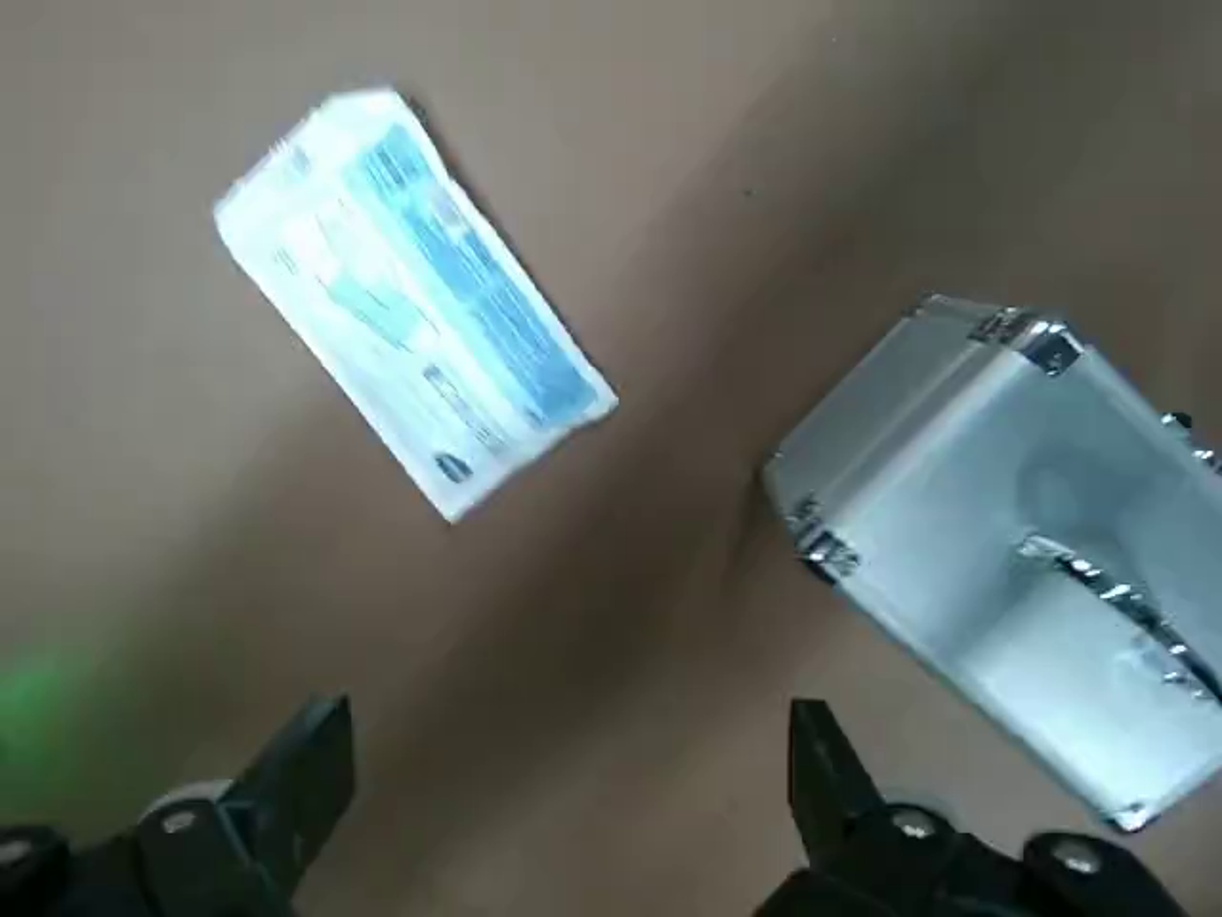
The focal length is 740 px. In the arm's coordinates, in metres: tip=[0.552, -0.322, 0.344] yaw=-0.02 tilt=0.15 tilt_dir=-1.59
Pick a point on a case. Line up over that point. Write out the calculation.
Case: at (986, 488)
Going straight down, the gripper lands at: (610, 403)
Offset right in the picture ≈ 0.174 m
Offset up in the picture ≈ -0.011 m
Picture right, in the arm's axes = (cos(yaw), sin(yaw)) = (cos(-0.02), sin(-0.02)) = (1.000, -0.020)
Picture up, in the arm's axes = (-sin(yaw), cos(yaw)) = (0.020, 1.000)
Move = offset right * picture right + offset up * picture up = 0.174 * (1.000, -0.020) + (-0.011) * (0.020, 1.000) = (0.174, -0.014) m
New position = tip + move = (0.552, -0.322) + (0.174, -0.014) = (0.726, -0.336) m
Distance to move = sqrt(0.174^2 + (-0.014)^2) = 0.175 m
Already lined up (within 0.02 m)? 0.175 >= 0.02, so no
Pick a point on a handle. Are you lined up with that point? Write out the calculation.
Handle: at (1054, 553)
Going straight down, the gripper lands at: (610, 403)
Offset right in the picture ≈ 0.206 m
Offset up in the picture ≈ -0.038 m
Picture right, in the arm's axes = (cos(yaw), sin(yaw)) = (cos(-0.02), sin(-0.02)) = (1.000, -0.020)
Picture up, in the arm's axes = (-sin(yaw), cos(yaw)) = (0.020, 1.000)
Move = offset right * picture right + offset up * picture up = 0.206 * (1.000, -0.020) + (-0.038) * (0.020, 1.000) = (0.205, -0.042) m
New position = tip + move = (0.552, -0.322) + (0.205, -0.042) = (0.757, -0.364) m
Distance to move = sqrt(0.205^2 + (-0.042)^2) = 0.209 m
Lined up (within 0.02 m)? 0.209 >= 0.02, so no
